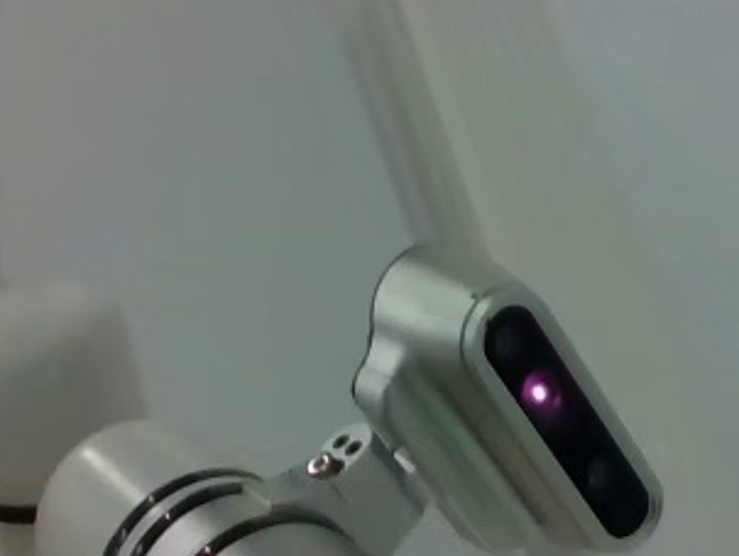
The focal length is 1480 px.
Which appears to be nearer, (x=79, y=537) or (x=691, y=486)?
(x=79, y=537)

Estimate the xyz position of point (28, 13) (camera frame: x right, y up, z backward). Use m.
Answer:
(-0.297, 0.231, -1.362)

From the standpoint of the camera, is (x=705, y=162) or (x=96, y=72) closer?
(x=705, y=162)

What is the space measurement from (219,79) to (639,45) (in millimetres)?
587

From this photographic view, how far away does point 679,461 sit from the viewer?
903 mm

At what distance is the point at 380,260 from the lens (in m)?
1.267

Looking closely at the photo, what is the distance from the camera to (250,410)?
1.263m

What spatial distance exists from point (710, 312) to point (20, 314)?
0.458 m

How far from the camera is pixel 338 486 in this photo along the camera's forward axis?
380 millimetres

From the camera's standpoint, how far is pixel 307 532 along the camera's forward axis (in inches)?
14.19

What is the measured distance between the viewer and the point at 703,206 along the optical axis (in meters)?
0.781

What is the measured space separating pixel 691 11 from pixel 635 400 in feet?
0.964

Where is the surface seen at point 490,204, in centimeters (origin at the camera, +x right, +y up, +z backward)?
(9.1, 5.5, -110.9)

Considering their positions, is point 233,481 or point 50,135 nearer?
point 233,481

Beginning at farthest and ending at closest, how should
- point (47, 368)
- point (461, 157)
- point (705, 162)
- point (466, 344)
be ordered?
point (461, 157) → point (705, 162) → point (47, 368) → point (466, 344)

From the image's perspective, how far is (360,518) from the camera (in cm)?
38.3

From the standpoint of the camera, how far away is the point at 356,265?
4.164ft

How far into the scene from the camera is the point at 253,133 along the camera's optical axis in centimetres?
130.5

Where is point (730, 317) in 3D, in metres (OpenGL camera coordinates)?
(0.195, -0.021, -0.788)

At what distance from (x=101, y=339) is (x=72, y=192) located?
88.0 centimetres

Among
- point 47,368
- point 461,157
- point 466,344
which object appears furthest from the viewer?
point 461,157

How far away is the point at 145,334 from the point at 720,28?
27.29 inches

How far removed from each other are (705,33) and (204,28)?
681 millimetres
